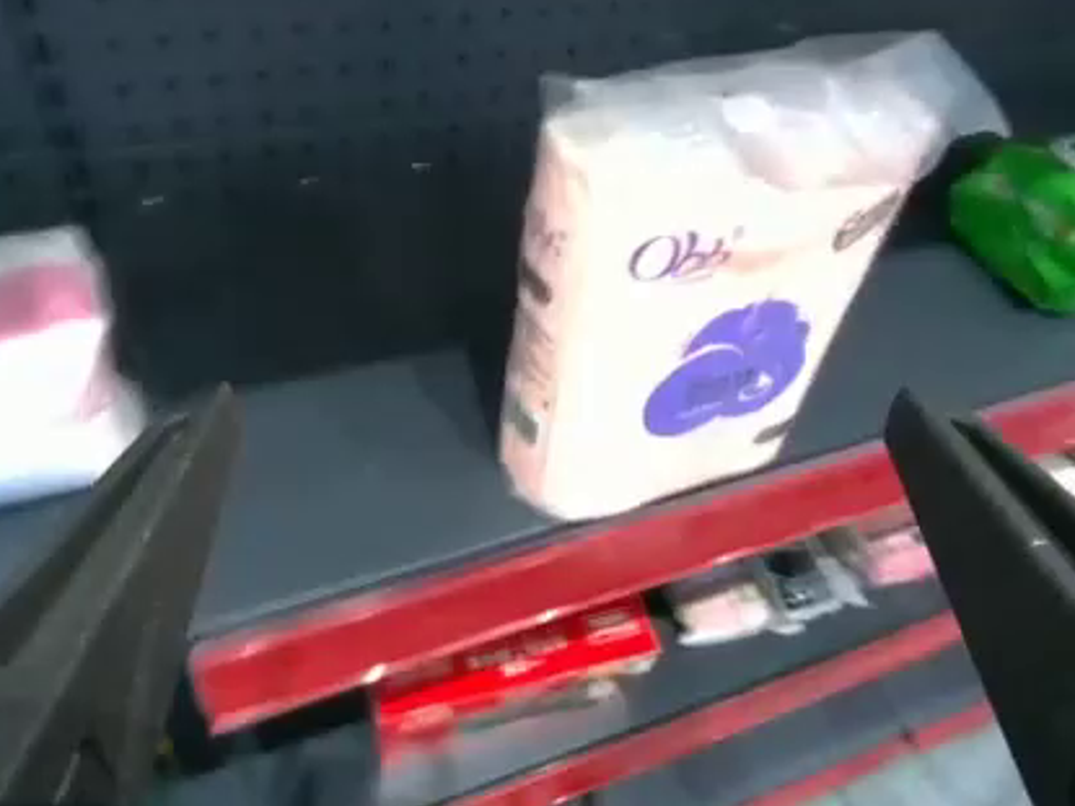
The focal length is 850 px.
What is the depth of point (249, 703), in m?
0.371
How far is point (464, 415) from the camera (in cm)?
45.3
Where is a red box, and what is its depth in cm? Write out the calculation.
Pixel: (594, 644)
Edge pixels: (380, 723), (652, 632)
Span in the image = sqrt((652 - 380)**2 + (723 - 632)**2) = 287 px
Real span ~ 23.7 cm
Distance = focal length * real span / span in the image = 850 * 23.7 / 287 = 70.2 cm
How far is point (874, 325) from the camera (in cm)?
52.5
